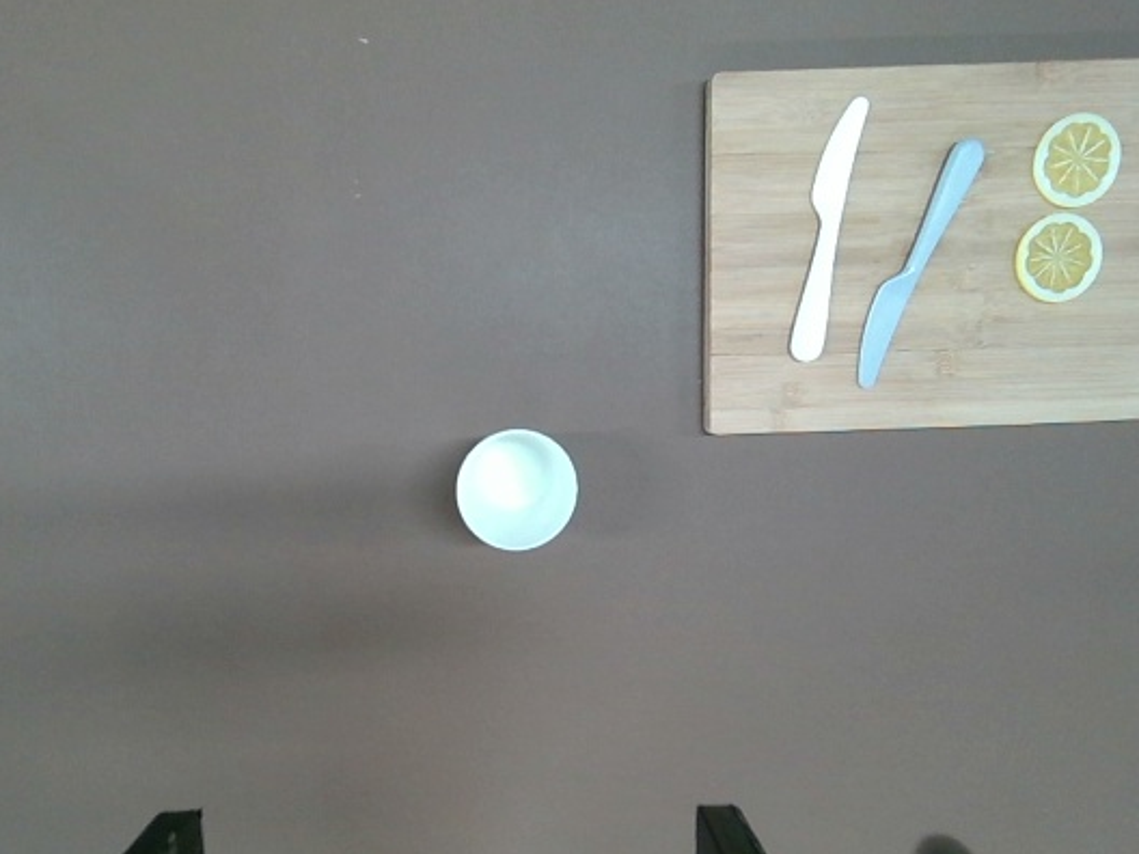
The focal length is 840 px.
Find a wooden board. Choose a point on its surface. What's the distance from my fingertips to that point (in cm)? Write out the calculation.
Where the fingertips would meet: pixel (450, 820), depth ≈ 16.4 cm
Wooden board: pixel (982, 352), depth ≈ 58.1 cm
Forward = object depth − fingertip depth = 58.1 − 16.4 = 41.7 cm
Right of the fingertips ≈ 34.5 cm
Down from the fingertips ≈ -17.5 cm
Straight-line distance = √(forward² + right² + down²) = √(41.7² + 34.5² + (-17.5)²) = 56.9 cm
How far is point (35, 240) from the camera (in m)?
0.563
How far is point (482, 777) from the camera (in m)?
0.644
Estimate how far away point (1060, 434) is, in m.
0.602
